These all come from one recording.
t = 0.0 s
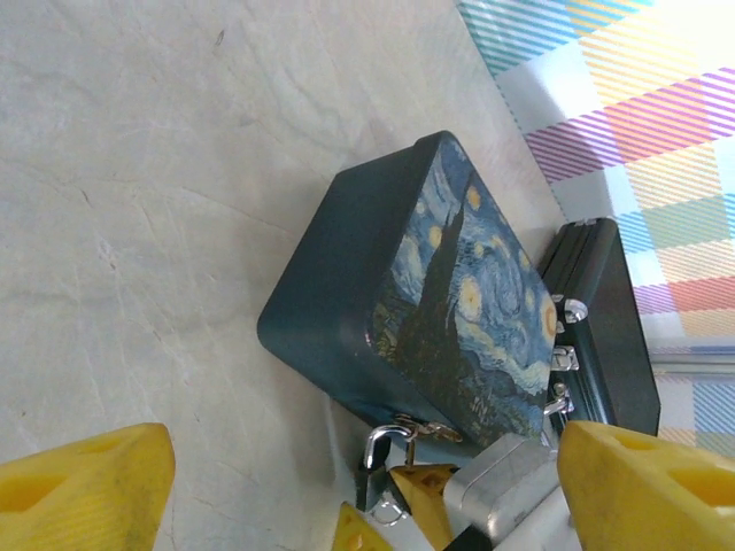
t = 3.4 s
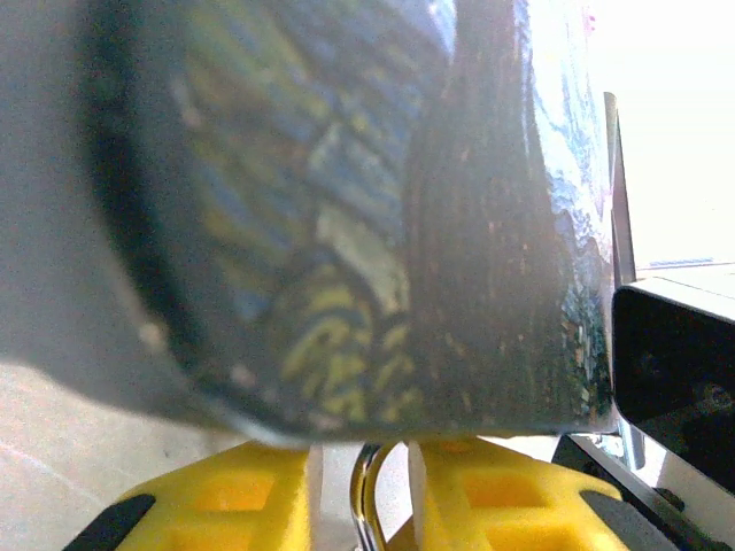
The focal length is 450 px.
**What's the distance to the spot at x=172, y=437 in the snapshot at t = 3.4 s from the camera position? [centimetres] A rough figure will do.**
Around 9 cm.

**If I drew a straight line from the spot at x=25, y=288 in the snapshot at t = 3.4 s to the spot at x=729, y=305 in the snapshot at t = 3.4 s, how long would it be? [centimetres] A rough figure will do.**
Around 14 cm.

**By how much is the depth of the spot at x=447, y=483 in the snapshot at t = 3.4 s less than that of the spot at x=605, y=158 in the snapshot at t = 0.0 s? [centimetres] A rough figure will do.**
48 cm.

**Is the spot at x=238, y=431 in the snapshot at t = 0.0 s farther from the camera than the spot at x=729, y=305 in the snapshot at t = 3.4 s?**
Yes.

